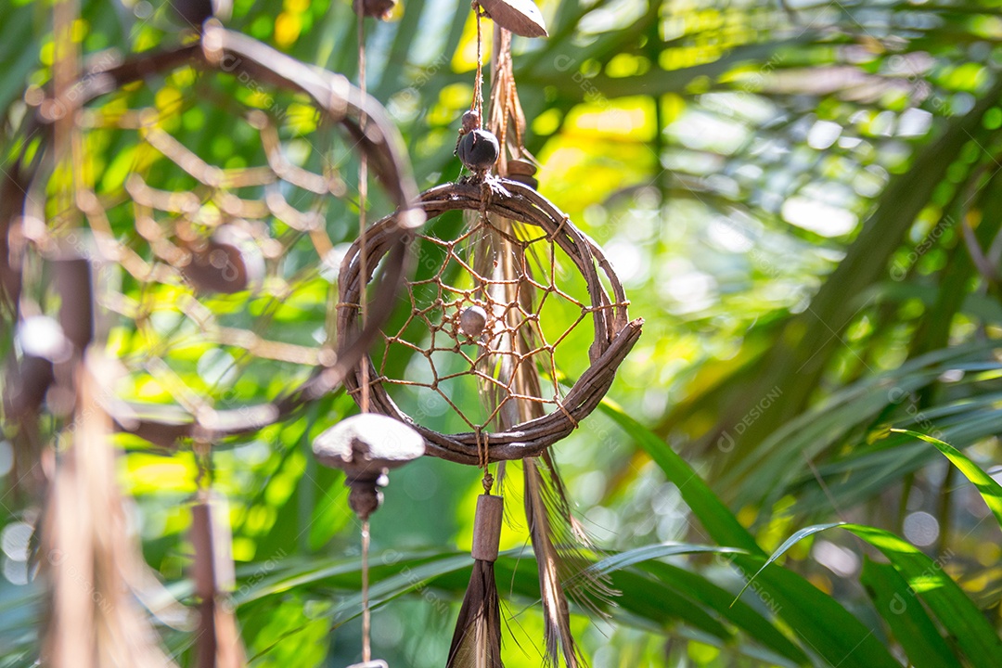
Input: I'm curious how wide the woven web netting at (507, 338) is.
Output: ~3.3 inches
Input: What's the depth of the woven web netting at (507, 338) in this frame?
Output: ~17.2 inches
